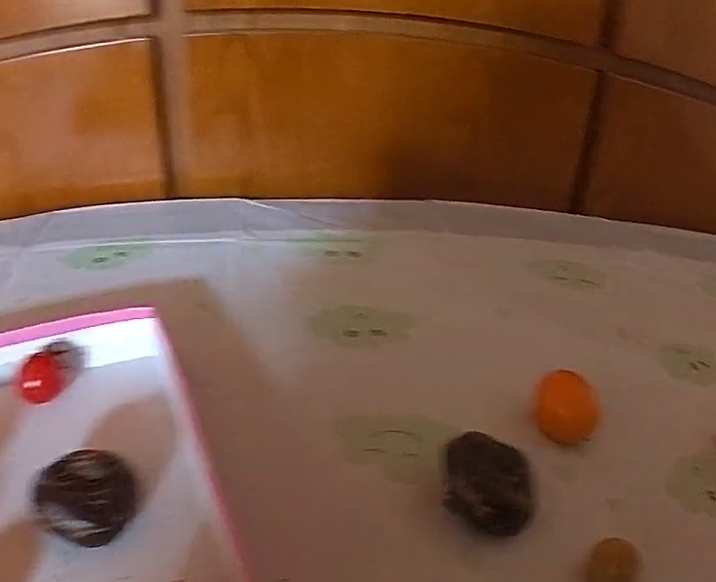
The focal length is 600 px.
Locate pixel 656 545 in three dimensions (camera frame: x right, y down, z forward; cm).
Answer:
(14.8, 10.9, 24.3)

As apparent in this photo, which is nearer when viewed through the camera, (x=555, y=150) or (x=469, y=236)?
(x=469, y=236)

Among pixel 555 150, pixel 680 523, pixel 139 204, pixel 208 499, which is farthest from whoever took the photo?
pixel 555 150

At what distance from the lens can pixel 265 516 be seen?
23.3cm

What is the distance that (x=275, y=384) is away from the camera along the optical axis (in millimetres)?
307

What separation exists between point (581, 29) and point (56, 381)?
0.51 metres

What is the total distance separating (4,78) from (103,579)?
0.43 m

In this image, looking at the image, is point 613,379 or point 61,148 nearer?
point 613,379

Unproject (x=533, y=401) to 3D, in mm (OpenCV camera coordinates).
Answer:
(99, 57, 321)

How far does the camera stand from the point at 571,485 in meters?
0.27

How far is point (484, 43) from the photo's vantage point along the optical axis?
0.49 metres

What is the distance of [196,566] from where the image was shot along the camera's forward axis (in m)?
0.20

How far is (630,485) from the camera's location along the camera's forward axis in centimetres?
27.5

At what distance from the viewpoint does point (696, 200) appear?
59.5 centimetres

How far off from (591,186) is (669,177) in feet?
0.33

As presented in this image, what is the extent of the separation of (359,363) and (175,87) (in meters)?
0.30

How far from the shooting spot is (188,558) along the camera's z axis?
0.670 ft

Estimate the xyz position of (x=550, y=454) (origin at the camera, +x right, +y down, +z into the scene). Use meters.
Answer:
(0.100, 0.078, 0.287)

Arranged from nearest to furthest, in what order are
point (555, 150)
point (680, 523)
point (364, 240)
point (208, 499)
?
point (208, 499)
point (680, 523)
point (364, 240)
point (555, 150)

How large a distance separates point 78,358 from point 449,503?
20.1 cm

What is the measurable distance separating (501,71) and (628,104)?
0.456 feet

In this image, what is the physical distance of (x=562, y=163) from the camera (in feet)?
1.82

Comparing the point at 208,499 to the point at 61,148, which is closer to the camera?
the point at 208,499
